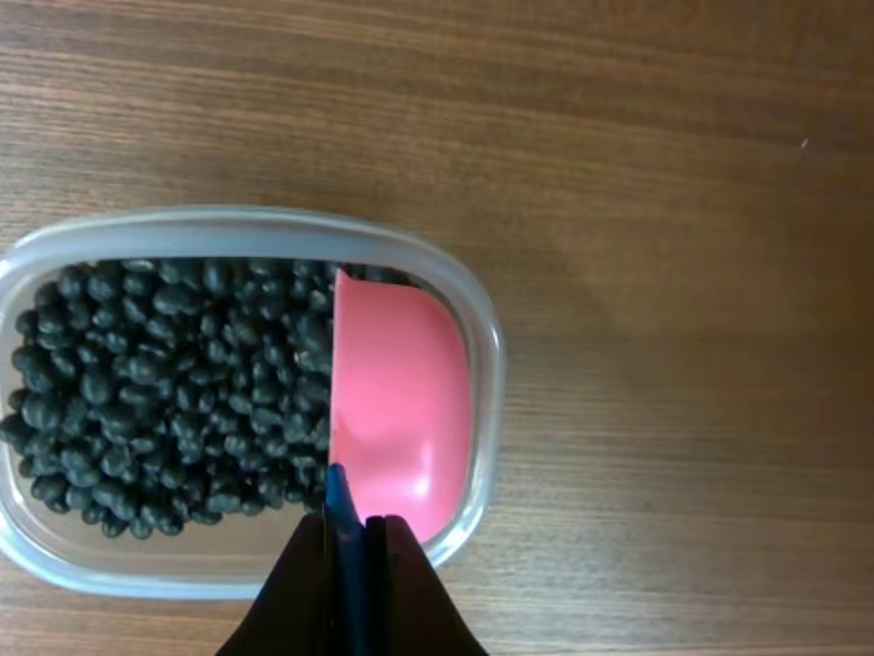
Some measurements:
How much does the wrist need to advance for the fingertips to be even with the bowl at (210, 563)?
About 7.3 cm, forward only.
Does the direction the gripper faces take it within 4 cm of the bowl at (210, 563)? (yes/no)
No.
